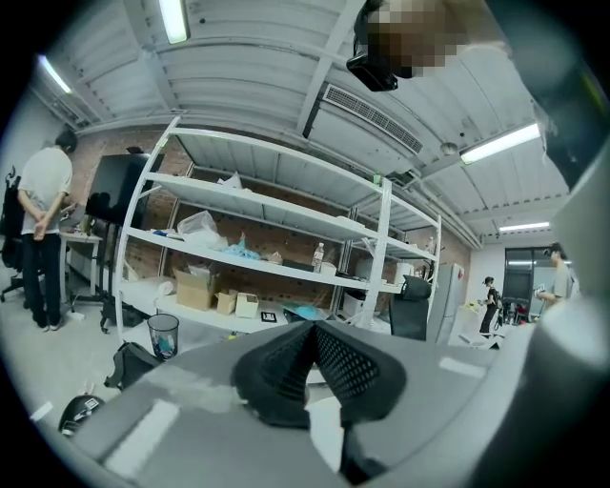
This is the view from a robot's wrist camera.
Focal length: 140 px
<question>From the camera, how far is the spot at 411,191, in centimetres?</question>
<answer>176.1 cm</answer>
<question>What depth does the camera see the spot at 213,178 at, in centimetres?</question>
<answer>129.4 cm</answer>
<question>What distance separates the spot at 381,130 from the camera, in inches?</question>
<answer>43.5 in</answer>
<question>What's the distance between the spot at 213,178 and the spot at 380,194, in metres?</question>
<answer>1.665 m</answer>
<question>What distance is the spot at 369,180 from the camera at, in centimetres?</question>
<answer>184.5 cm</answer>
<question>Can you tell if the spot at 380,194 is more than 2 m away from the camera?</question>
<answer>no</answer>
